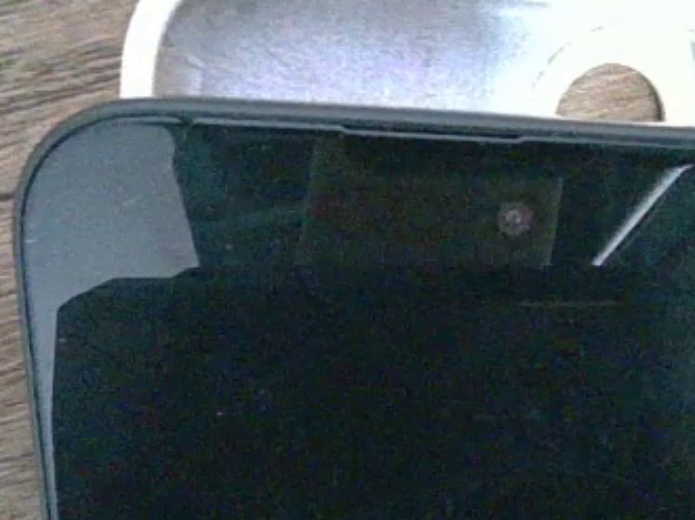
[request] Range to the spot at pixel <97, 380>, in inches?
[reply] ~3.0 inches.
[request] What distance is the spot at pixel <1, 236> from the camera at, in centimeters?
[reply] ~9.8 centimeters.
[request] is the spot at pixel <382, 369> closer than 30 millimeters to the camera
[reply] No.
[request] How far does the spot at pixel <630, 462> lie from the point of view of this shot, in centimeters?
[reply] ~7.7 centimeters.
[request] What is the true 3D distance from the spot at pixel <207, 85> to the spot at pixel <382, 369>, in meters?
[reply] ~0.043 meters.
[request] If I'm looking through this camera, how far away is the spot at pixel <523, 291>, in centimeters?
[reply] ~7.4 centimeters.
